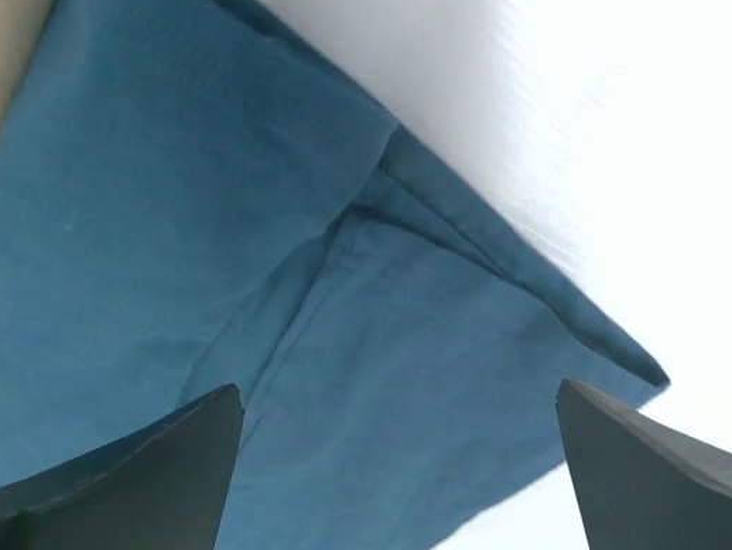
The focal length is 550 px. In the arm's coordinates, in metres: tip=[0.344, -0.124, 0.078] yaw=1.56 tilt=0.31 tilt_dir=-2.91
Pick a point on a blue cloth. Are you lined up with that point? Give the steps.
Blue cloth: pixel (205, 217)
Spot straight below the gripper: (411, 281)
Error right in the picture ≈ -0.072 m
Error up in the picture ≈ 0.023 m
Picture right, in the arm's axes = (cos(yaw), sin(yaw)) = (cos(1.56), sin(1.56)) = (0.011, 1.000)
Picture up, in the arm's axes = (-sin(yaw), cos(yaw)) = (-1.000, 0.011)
Move = error right * picture right + error up * picture up = -0.072 * (0.011, 1.000) + 0.023 * (-1.000, 0.011) = (-0.024, -0.072) m
New position = tip + move = (0.344, -0.124) + (-0.024, -0.072) = (0.320, -0.196) m
Length of the move = sqrt((-0.024)^2 + (-0.072)^2) = 0.076 m
Lined up (within 0.02 m)? 0.076 >= 0.02, so no
